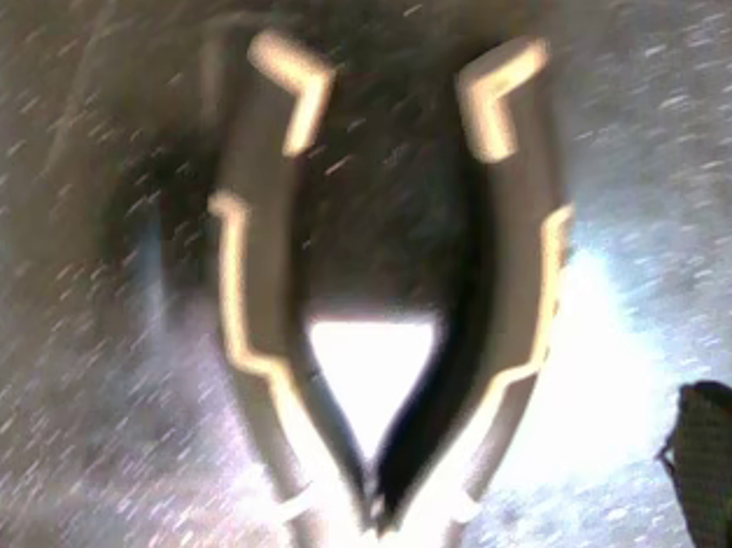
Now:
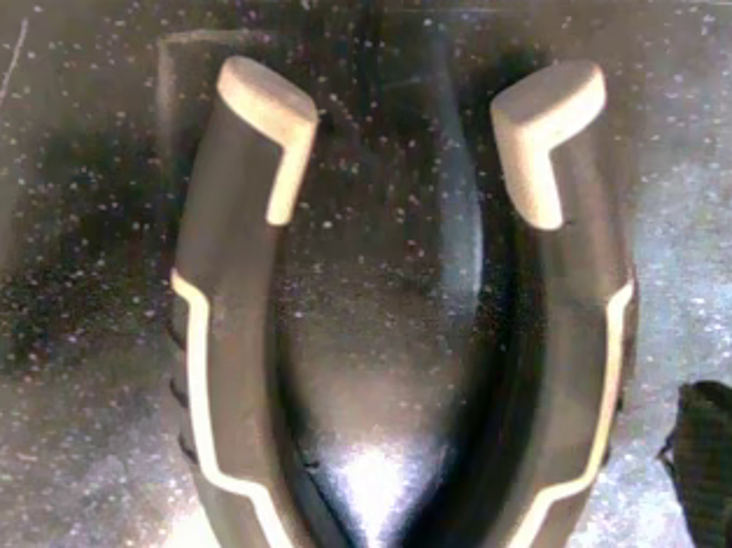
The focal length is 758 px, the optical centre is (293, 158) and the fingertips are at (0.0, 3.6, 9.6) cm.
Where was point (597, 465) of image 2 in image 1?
[542, 354]
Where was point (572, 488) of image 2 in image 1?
[523, 372]
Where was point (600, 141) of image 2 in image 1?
[537, 95]
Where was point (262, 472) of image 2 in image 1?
[278, 355]
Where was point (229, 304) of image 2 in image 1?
[258, 216]
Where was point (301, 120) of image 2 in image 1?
[314, 75]
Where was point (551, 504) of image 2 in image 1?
[507, 387]
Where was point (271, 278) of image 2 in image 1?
[291, 205]
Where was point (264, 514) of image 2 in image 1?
[279, 389]
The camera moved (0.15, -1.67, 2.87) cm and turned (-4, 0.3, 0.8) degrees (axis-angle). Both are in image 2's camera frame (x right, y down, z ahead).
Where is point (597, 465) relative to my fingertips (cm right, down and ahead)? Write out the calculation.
In image 1: (542, 354)
Lens distortion: small
Without the rotation = (542, 354) rotated by (4, -0.3, -0.8) degrees = (536, 295)
Shift in y = 295 - 465 = -170 px
Pixels from centre = 295 - 158 = 137 px
Depth = (focal length × move down - pixels from centre × move ahead) / shift = (758 × (-1.67) - 137 × 2.87) / (-170) = (-1265.86 - 393.19) / (-170) = -1659.05 / (-170) = 9.8 cm
Right of the camera = (x - centre x) × depth / focal length = (597 - 293) × 9.8 / 758 = 3.9 cm
Down from the camera = (y - centre y) × depth / focal length = (465 - 158) × 9.8 / 758 = 4.0 cm
From the fingertips = (right, down, depth) - fingertips = (3.9, 4.0, 9.8) - (0.0, 3.6, 9.6) = (3.9, 0.4, 0.2) cm
Between the fingers? maybe
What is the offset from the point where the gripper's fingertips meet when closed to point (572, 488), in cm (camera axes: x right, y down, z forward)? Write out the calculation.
In image 1: (523, 372)
Lens distortion: small
Without the rotation = (523, 372) rotated by (4, -0.3, -0.8) degrees = (517, 312)
Shift in y = 312 - 488 = -176 px
Pixels from centre = 312 - 158 = 154 px
Depth = (focal length × move down - pixels from centre × move ahead) / shift = (758 × (-1.67) - 154 × 2.87) / (-176) = (-1265.86 - 441.98) / (-176) = -1707.84 / (-176) = 9.7 cm
Right of the camera = (x - centre x) × depth / focal length = (572 - 293) × 9.7 / 758 = 3.6 cm
Down from the camera = (y - centre y) × depth / focal length = (488 - 158) × 9.7 / 758 = 4.2 cm
From the fingertips = (right, down, depth) - fingertips = (3.6, 4.2, 9.7) - (0.0, 3.6, 9.6) = (3.6, 0.6, 0.1) cm
Between the fingers? maybe
